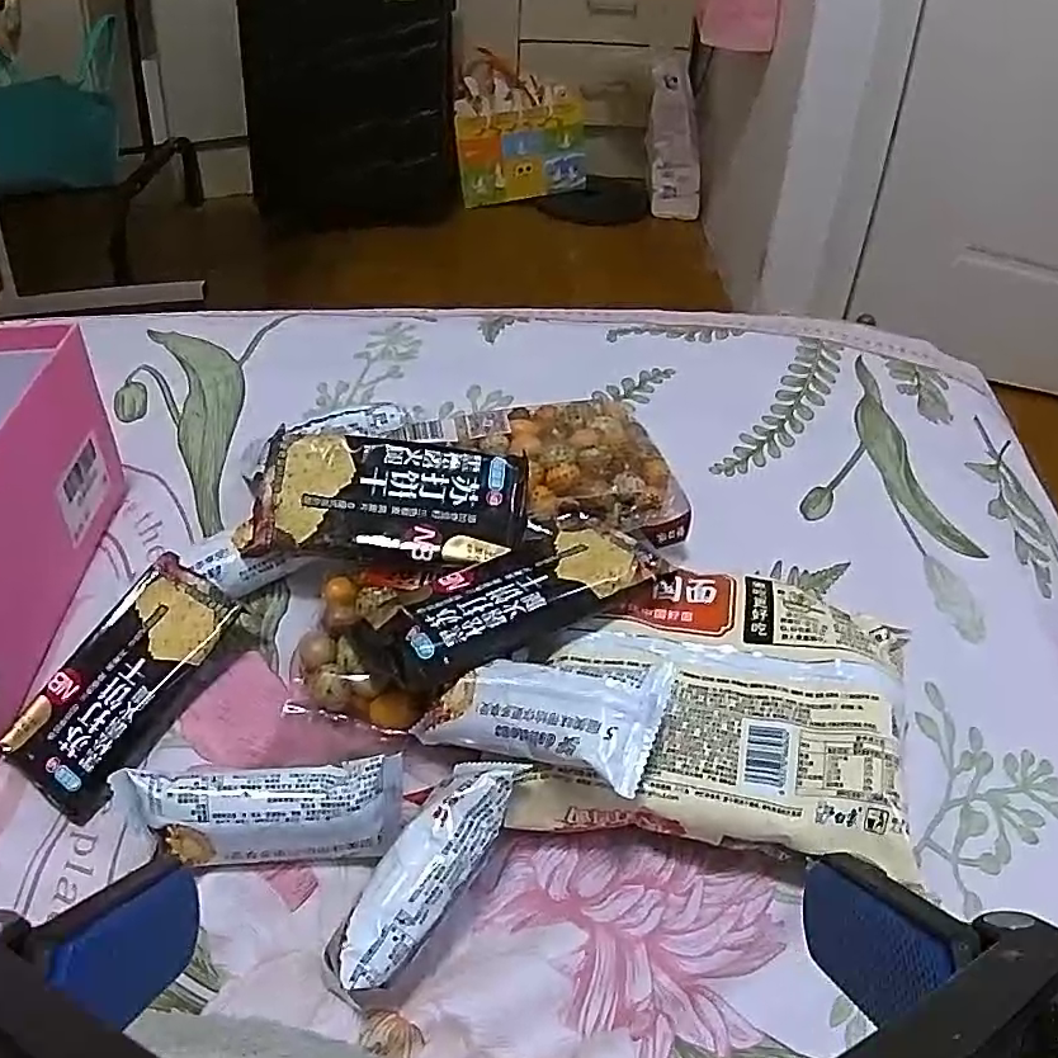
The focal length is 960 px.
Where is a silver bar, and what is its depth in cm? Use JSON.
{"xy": [423, 889], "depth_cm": 31.0}
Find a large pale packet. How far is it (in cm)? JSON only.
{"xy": [765, 737], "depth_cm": 34.8}
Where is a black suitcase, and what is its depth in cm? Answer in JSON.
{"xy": [346, 84], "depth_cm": 139.1}
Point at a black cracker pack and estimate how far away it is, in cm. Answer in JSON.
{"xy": [124, 686], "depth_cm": 37.6}
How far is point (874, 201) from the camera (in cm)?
118.4
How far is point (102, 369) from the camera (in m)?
0.57
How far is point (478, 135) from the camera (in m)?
1.58
